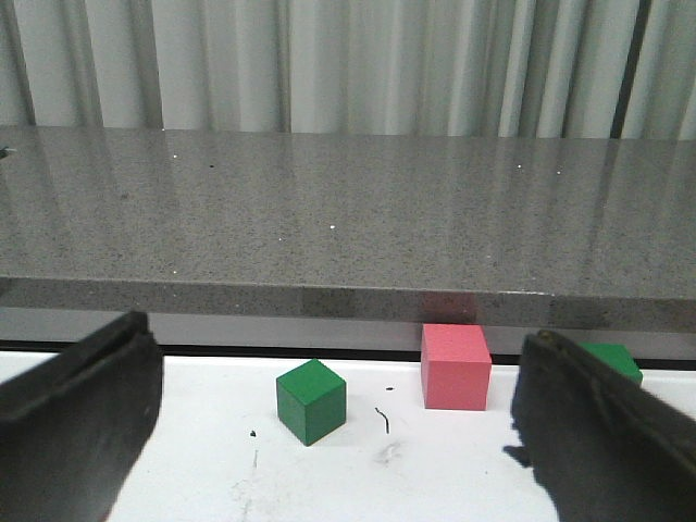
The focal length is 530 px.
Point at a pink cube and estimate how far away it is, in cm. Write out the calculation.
Pixel: (455, 356)
Edges: (456, 325), (456, 409)
Span in the image = 409 − 325 = 84 px
Physical span ≈ 8.2 cm
Distance = focal length × physical span / span in the image = 530 × 8.2 / 84 = 51.7 cm
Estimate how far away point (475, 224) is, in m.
0.71
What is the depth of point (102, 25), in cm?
105.9
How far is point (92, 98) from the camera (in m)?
1.16
